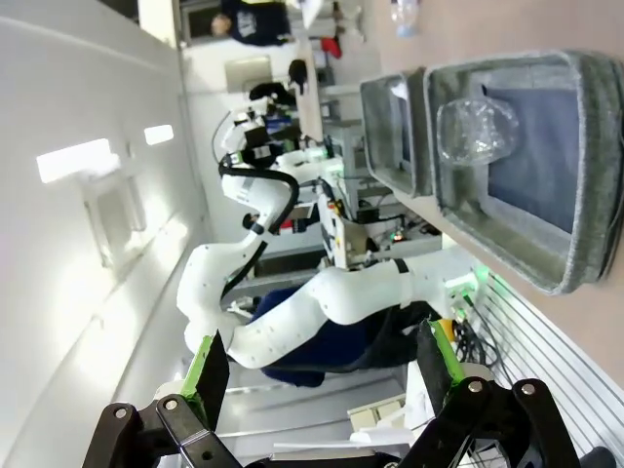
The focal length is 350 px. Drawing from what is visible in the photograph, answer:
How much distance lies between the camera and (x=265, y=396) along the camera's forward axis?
12.575 ft

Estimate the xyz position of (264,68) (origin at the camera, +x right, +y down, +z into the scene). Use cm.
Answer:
(-75.3, -285.2, 529.3)

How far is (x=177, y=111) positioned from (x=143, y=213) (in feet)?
8.170

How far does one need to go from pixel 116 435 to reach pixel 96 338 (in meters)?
2.526

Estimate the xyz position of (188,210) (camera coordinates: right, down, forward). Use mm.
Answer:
(-1714, -477, 4787)

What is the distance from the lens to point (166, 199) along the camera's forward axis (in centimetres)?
399.0

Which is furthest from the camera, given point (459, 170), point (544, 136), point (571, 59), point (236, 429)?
point (236, 429)

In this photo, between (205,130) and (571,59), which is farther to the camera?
(205,130)

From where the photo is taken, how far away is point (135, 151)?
3265 mm

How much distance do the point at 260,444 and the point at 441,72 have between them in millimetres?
3685

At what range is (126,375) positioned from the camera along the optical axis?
2.345m

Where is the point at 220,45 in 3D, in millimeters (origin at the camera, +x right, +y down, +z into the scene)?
(-1498, -3302, 5162)

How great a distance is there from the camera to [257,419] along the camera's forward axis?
3532 millimetres

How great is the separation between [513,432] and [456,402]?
0.021 meters

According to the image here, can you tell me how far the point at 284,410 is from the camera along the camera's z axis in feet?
11.942

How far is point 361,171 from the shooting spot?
212.0 cm

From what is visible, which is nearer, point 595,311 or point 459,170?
point 595,311

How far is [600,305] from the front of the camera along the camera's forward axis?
28.2 centimetres

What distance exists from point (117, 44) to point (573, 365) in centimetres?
416.2

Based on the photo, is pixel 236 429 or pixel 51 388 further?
pixel 236 429

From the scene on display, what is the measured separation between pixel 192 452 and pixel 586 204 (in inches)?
12.15

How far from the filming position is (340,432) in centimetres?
331.1

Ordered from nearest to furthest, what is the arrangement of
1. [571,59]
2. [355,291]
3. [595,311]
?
[571,59]
[595,311]
[355,291]
